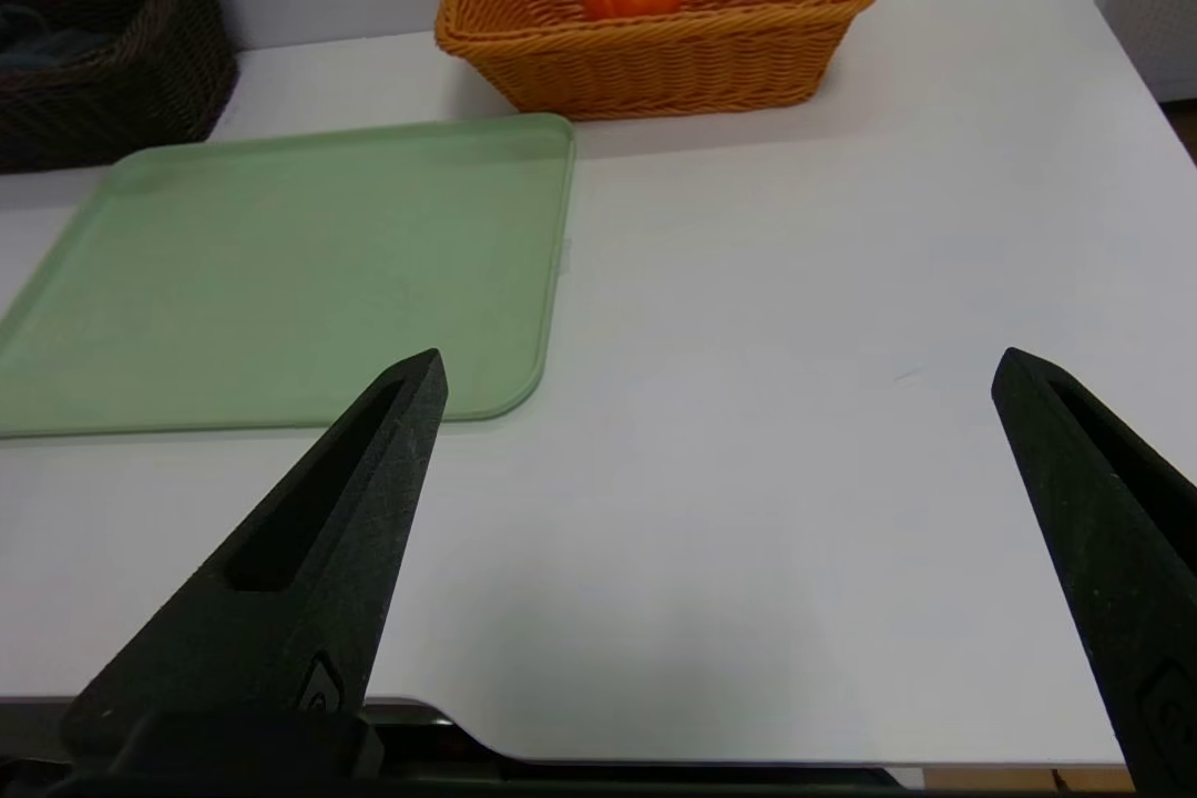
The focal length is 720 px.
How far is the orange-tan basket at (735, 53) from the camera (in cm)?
47.9
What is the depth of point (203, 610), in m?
0.069
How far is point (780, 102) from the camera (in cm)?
52.1
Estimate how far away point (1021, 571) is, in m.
0.316
